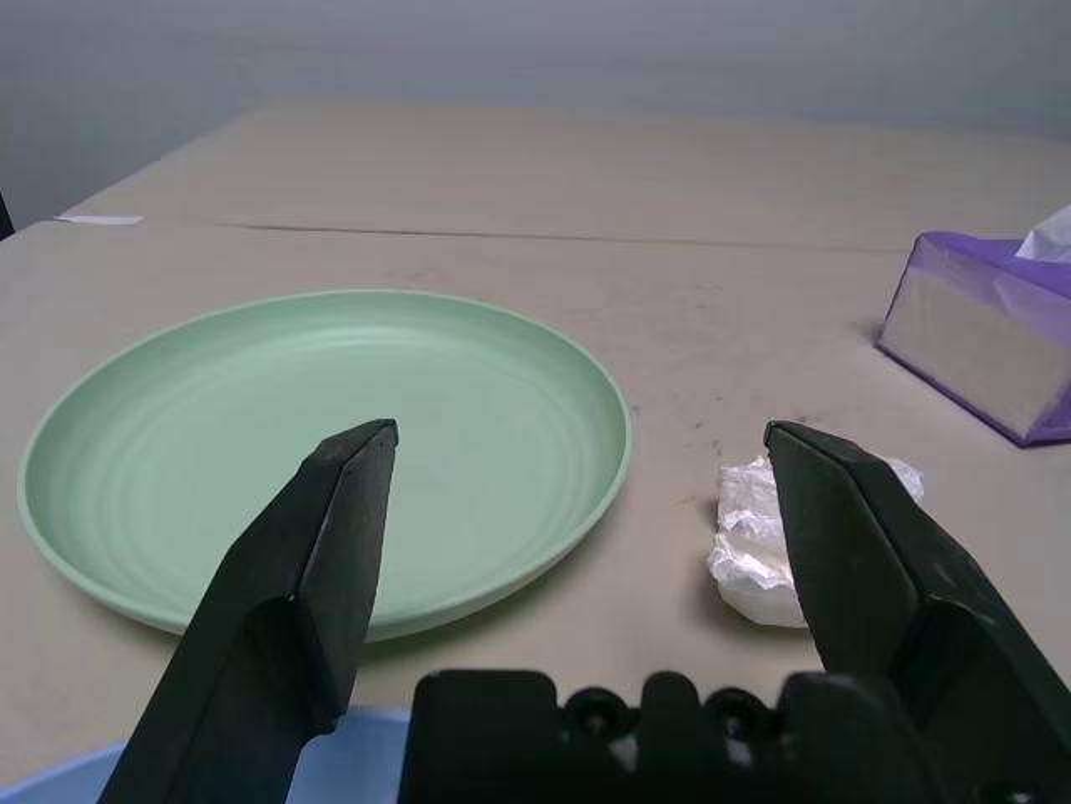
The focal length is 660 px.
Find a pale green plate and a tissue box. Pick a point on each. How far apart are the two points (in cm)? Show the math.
Pale green plate: at (158, 459), depth ≈ 22.7 cm
Tissue box: at (979, 317), depth ≈ 29.3 cm
Offset in the image plane ≈ 33.6 cm
Depth offset = 29.3 − 22.7 = 6.6 cm
Total distance = √(offset in the image plane² + depth offset²) = √(33.6² + 6.6²) = 34.2 cm
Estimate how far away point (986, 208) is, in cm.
63.3
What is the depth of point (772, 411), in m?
0.295
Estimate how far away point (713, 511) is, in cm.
23.4
